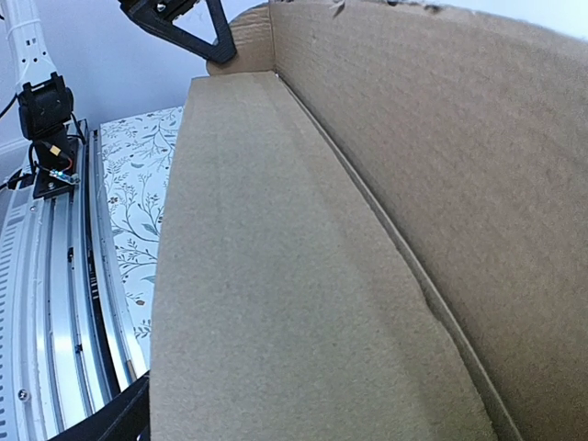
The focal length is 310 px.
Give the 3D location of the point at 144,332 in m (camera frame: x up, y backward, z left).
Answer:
(-0.098, -0.238, 0.130)

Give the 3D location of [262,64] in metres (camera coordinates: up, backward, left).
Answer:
(0.112, -0.209, 0.024)

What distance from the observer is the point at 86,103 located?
56.9cm

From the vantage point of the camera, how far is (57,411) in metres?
0.163

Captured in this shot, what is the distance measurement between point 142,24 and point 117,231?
24.5 centimetres

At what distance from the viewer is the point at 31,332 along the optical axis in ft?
0.682

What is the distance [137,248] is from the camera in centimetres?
31.2

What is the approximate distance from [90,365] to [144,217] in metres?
0.195

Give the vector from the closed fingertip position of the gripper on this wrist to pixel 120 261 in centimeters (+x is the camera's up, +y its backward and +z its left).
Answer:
(0.7, -20.2, 18.6)

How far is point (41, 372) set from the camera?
0.183 m

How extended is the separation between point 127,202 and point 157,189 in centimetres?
4.7

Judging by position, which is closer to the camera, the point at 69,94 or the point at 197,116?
the point at 197,116

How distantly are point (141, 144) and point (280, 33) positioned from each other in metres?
0.412

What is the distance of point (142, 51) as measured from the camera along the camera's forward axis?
1.842 feet

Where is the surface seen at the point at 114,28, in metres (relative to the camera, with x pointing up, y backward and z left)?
(0.403, -0.501, 0.382)

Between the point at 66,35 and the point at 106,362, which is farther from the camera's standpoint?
the point at 66,35

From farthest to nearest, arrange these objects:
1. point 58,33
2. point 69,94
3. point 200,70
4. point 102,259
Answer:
point 200,70 → point 58,33 → point 69,94 → point 102,259

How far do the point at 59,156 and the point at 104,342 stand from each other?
1.087 feet

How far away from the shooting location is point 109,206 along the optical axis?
1.187 feet

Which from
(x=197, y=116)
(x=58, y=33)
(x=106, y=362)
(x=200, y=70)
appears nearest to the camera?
(x=197, y=116)

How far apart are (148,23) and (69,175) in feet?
1.118

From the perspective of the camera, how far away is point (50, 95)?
0.335 metres

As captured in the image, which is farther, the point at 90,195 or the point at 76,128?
the point at 76,128

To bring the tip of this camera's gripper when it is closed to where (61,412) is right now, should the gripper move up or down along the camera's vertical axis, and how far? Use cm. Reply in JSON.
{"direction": "down", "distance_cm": 9.8}

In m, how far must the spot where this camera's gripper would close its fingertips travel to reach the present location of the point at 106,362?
0.211

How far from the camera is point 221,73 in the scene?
206mm
